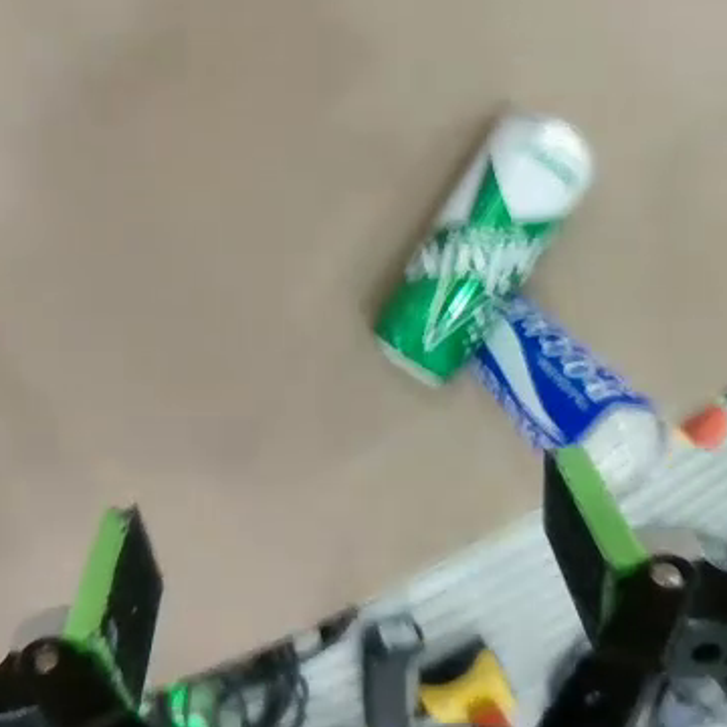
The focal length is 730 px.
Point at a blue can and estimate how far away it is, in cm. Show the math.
Location: (548, 380)
Opposite edges: (521, 428), (588, 350)
Span in the image = √((588 - 521)² + (428 - 350)²) = 103 px
Real span ≈ 4.7 cm
Distance from the camera = focal length · real span / span in the image = 730 · 4.7 / 103 = 33.3 cm
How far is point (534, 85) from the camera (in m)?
0.368
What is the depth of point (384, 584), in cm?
46.3
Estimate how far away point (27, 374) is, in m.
0.363
